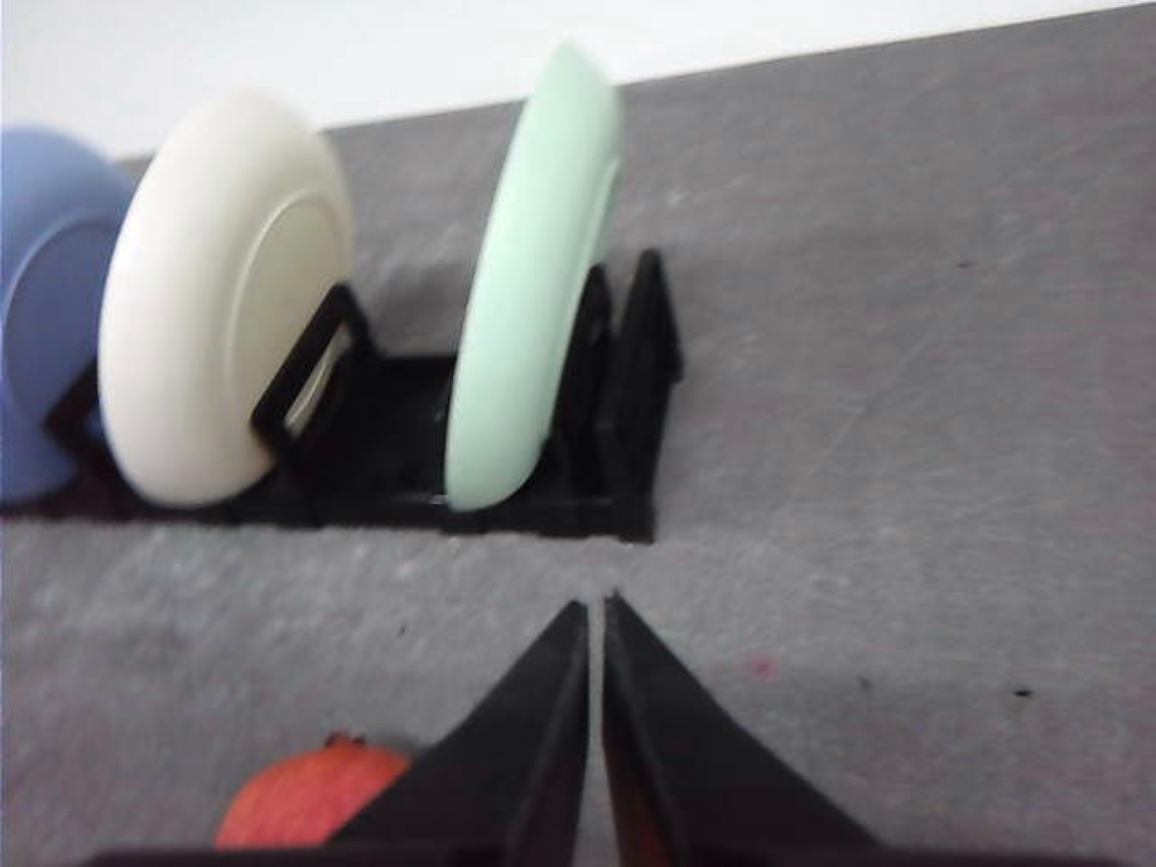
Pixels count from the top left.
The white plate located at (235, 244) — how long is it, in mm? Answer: Looks like 175 mm.
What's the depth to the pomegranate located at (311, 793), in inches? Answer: The depth is 9.8 in.
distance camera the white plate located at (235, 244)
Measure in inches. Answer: Approximately 12.9 in.
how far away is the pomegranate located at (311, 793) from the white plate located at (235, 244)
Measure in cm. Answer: It's about 20.8 cm.
